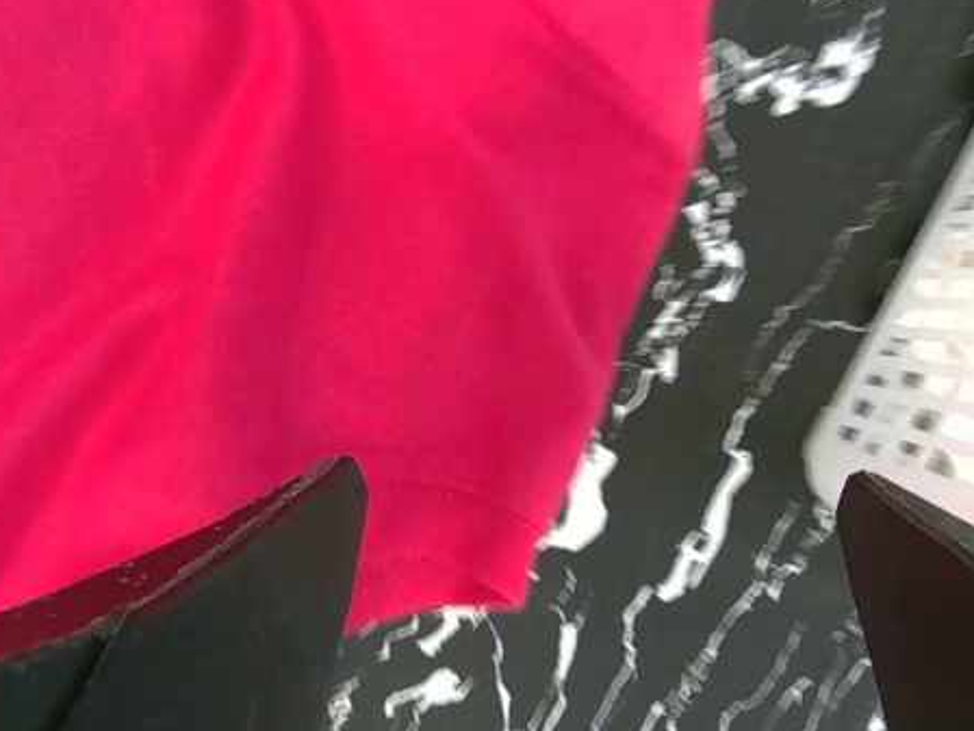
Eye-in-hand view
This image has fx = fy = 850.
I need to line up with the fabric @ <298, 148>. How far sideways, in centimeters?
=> Best guess: 5.9 centimeters left.
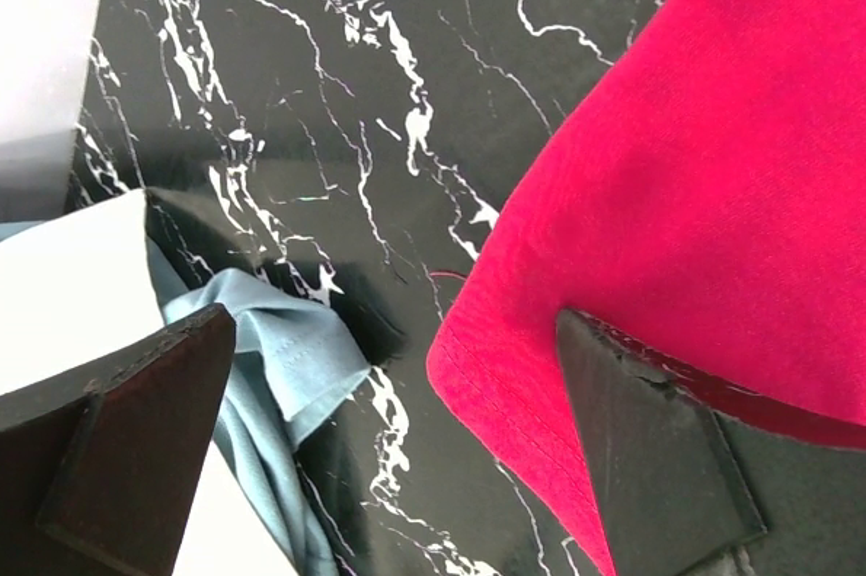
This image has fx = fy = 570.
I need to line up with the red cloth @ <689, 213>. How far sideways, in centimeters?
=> Best guess: 6.2 centimeters right.
